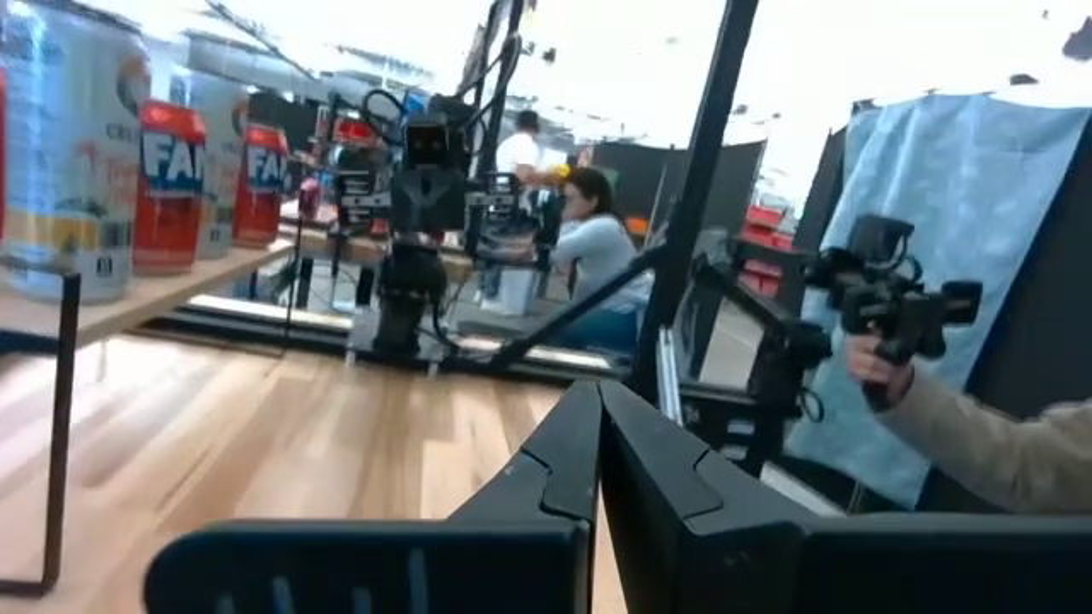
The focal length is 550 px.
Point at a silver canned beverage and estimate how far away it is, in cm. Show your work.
Pixel: (217, 94)
Edge pixels: (219, 77), (219, 256)
Span in the image = 256 − 77 = 179 px
Real span ≈ 15.2 cm
Depth = focal length × real span / span in the image = 550 × 15.2 / 179 = 46.7 cm
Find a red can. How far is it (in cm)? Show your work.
Pixel: (173, 127)
Edge pixels: (164, 273), (174, 105)
Span in the image = √((174 − 164)² + (273 − 105)²) = 168 px
Real span ≈ 12.0 cm
Depth = focal length × real span / span in the image = 550 × 12.0 / 168 = 39.3 cm
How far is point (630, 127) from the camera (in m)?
4.843
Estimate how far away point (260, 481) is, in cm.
43.5
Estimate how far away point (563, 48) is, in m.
4.544
